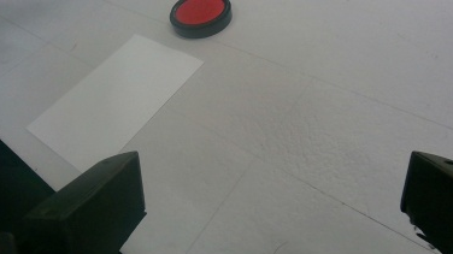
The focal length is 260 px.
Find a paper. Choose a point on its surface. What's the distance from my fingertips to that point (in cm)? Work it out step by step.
Where the fingertips would meet: pixel (268, 159), depth: about 11.2 cm
Paper: pixel (116, 100), depth: about 24.9 cm
Ahead = object depth - fingertip depth = 24.9 - 11.2 = 13.7 cm
Right of the fingertips: about -13.4 cm
Down from the fingertips: about -4.8 cm
Total distance = sqrt(ahead^2 + right^2 + down^2) = sqrt(13.7^2 + (-13.4)^2 + (-4.8)^2) = 19.8 cm
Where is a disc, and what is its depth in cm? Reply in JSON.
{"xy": [200, 15], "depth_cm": 28.2}
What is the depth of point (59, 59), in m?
0.292
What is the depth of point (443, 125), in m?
0.192
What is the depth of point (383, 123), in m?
0.200
